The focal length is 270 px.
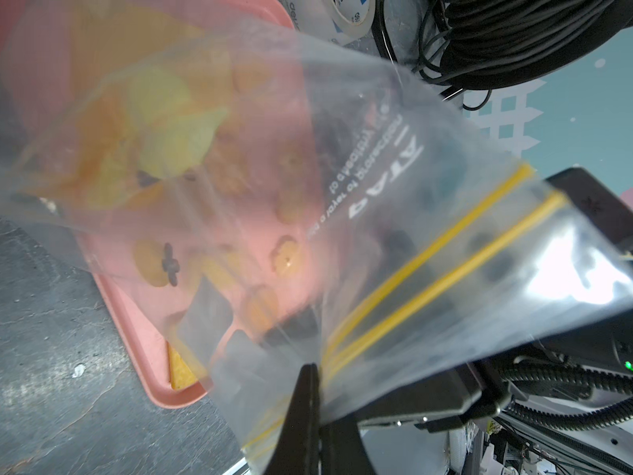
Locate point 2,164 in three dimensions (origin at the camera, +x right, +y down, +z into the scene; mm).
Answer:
(-176, -38, 148)

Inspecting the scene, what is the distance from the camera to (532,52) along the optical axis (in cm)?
31.4

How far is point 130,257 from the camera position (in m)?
0.19

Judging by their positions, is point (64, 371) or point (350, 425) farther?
point (64, 371)

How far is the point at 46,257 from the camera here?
0.547 feet

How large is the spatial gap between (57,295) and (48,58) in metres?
0.13

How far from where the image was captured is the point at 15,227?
156 millimetres

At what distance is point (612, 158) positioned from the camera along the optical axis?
526mm

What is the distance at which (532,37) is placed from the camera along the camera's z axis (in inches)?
12.07

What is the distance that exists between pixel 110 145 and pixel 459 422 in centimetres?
25.1

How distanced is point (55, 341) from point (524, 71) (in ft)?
1.73

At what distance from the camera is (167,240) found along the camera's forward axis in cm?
20.7

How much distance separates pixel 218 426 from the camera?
266mm

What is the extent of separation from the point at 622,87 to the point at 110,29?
0.81 meters

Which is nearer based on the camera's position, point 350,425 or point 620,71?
point 350,425

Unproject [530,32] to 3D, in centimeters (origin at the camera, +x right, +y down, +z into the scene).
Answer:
(25.5, -22.9, 30.8)

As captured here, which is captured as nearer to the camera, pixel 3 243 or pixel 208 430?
pixel 3 243
